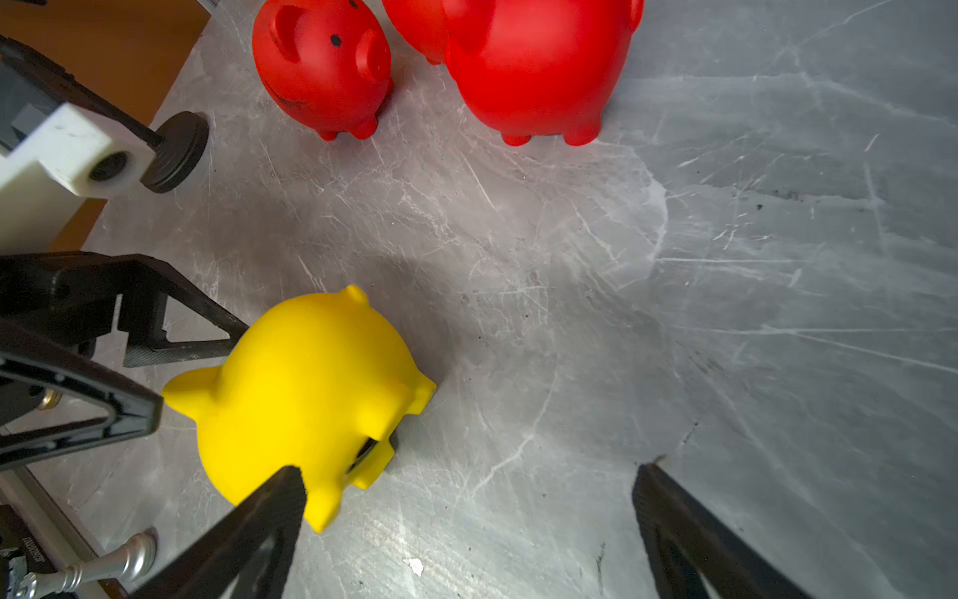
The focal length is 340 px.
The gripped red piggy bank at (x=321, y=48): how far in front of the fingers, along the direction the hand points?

9.6 inches

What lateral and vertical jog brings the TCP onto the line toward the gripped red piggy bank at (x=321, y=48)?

left: 4.6 inches, then up: 5.1 inches

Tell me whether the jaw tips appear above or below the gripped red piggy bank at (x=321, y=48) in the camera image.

below

